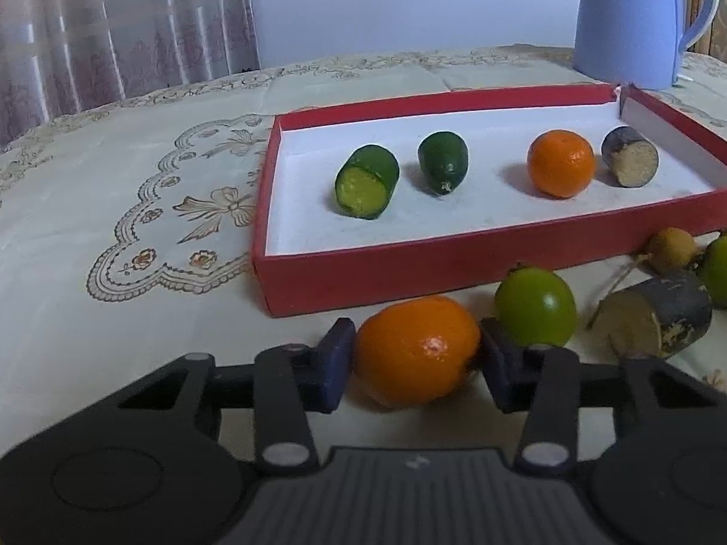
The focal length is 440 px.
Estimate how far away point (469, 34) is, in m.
1.117
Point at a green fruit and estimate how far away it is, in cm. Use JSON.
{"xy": [535, 306], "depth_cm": 15.4}
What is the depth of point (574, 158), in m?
0.253
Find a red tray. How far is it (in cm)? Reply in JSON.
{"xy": [489, 260], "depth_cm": 19.3}
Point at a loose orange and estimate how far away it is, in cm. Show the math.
Pixel: (418, 349)
Edges: (354, 367), (480, 338)
Apparent size = sqrt((480 - 354)^2 + (367 - 338)^2) = 129 px
Physical size: about 3.9 cm
Distance from the camera = focal length * physical size / apparent size = 440 * 3.9 / 129 = 13.3 cm
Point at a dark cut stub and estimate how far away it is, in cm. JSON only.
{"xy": [656, 316], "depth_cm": 14.1}
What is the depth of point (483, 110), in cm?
35.7
